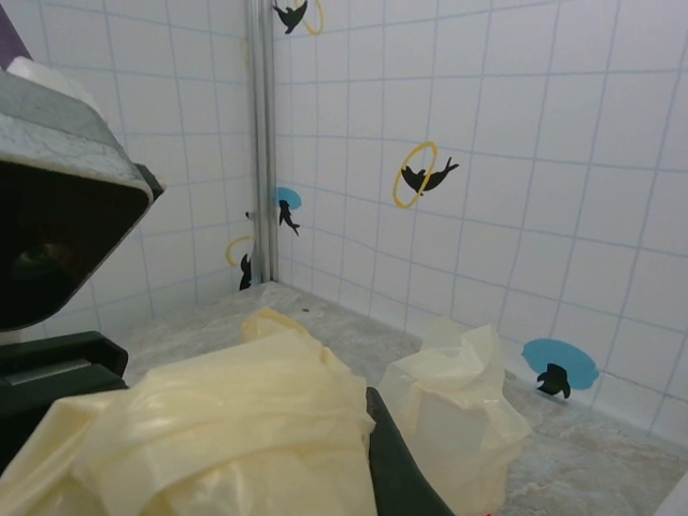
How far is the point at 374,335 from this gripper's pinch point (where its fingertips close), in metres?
0.56

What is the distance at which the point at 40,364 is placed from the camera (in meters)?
0.12

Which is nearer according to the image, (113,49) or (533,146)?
(533,146)

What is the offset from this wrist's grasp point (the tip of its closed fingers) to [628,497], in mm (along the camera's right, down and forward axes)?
(249, 179, 278)

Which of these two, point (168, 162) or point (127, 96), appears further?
point (168, 162)

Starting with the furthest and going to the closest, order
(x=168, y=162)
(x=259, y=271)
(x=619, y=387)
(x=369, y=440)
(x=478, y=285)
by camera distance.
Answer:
1. (x=259, y=271)
2. (x=168, y=162)
3. (x=478, y=285)
4. (x=619, y=387)
5. (x=369, y=440)

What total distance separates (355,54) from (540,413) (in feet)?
1.82

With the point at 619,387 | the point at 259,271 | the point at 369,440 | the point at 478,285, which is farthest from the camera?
the point at 259,271

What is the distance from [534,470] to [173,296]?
0.62m

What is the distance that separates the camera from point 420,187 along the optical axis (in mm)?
614

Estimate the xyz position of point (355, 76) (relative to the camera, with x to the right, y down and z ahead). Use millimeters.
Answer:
(11, -281, 648)

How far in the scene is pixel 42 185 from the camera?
64mm

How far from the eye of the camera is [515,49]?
488mm

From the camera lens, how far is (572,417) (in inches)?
18.68

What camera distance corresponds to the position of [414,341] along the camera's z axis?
63.2 cm

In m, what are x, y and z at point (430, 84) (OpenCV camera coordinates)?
(0.112, -0.236, 0.569)

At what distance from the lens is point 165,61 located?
649 millimetres

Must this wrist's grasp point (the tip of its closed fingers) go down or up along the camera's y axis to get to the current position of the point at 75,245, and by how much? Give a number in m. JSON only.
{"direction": "up", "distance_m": 0.037}

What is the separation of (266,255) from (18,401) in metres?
0.78

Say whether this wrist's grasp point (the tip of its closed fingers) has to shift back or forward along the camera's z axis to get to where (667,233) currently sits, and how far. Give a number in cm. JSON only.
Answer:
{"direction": "forward", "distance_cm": 33.4}

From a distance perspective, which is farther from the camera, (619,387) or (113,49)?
(113,49)

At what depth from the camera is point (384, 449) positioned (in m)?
0.07

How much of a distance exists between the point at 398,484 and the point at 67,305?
0.72 m

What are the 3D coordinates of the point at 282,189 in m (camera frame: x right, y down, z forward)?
(-0.129, -0.135, 0.824)

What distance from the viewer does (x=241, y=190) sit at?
0.81 m

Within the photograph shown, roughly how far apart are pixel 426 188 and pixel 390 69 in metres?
0.18

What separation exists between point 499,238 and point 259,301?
0.42 m
